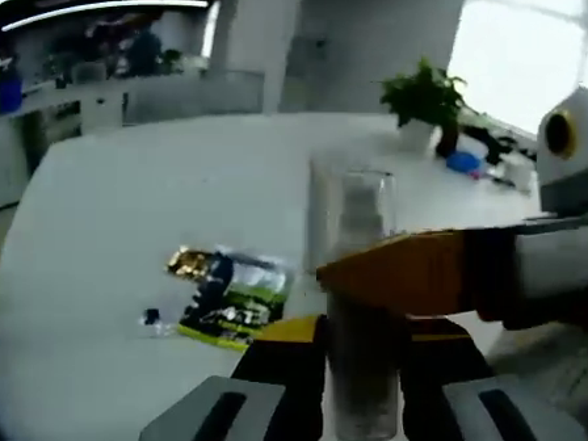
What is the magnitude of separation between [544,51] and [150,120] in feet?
8.900

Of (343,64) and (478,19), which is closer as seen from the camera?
(478,19)

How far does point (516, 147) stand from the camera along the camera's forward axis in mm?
1101

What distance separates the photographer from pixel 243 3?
1989mm

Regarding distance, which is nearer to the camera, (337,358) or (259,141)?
(337,358)

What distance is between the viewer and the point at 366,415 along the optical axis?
0.292 feet

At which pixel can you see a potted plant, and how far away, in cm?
(425,104), 87.1 cm

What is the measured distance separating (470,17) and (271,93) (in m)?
2.148

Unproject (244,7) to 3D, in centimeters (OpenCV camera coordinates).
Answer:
(-58.3, -193.4, 202.2)

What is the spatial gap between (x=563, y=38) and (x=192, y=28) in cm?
600.8

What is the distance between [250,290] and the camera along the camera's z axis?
0.351 m

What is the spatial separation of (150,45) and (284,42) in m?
1.981

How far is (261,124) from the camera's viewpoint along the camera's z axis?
1063 mm

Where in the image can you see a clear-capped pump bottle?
[356, 307]

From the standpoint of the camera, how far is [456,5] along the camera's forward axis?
1.608m

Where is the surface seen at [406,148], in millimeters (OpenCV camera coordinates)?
(422, -272, 973)

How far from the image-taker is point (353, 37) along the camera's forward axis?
249.4 cm

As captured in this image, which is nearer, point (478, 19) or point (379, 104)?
point (478, 19)

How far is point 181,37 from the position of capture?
4.422 m
